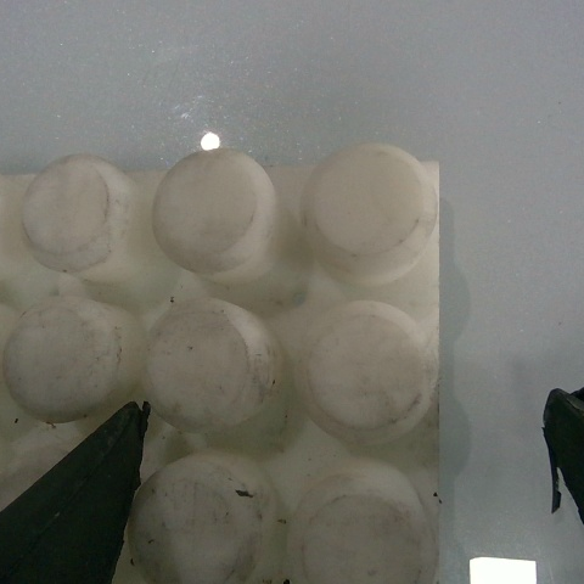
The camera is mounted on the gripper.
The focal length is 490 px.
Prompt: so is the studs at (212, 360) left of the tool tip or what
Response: Yes

